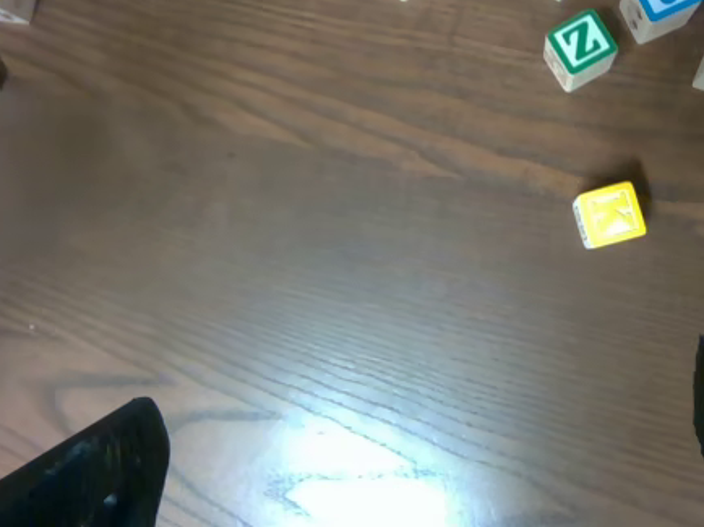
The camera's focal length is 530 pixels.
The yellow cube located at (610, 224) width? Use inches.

1.3

